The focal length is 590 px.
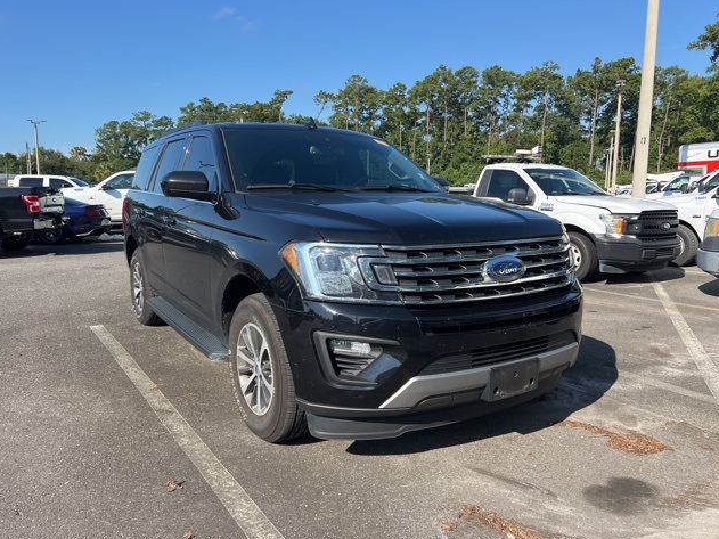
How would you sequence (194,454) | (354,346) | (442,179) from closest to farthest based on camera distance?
(354,346), (194,454), (442,179)

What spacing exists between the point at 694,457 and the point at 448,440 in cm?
138

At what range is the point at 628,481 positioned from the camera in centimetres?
309

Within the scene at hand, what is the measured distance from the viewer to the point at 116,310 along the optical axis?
7093mm

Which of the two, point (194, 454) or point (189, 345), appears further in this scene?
point (189, 345)

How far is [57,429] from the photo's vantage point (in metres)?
3.71

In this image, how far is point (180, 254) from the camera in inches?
180

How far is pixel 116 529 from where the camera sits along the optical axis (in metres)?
2.64

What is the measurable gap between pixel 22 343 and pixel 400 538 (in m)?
4.63

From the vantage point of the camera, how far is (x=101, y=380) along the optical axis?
15.1 feet

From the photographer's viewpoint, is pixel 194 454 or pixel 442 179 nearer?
pixel 194 454

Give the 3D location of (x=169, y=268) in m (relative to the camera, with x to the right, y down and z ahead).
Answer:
(-1.59, -0.01, 4.94)

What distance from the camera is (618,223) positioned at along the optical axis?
8597 millimetres

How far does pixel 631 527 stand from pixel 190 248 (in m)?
3.23

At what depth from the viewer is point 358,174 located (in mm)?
4380

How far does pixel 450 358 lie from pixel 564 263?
1.14 meters

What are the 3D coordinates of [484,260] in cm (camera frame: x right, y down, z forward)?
(65, -5, 307)

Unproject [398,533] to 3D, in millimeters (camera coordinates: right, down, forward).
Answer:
(171, 1166, 2603)

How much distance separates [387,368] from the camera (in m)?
2.80

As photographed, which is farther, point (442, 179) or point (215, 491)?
point (442, 179)

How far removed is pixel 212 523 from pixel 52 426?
5.48ft

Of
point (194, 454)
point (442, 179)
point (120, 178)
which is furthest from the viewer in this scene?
point (120, 178)

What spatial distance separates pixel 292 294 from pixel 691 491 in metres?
2.25
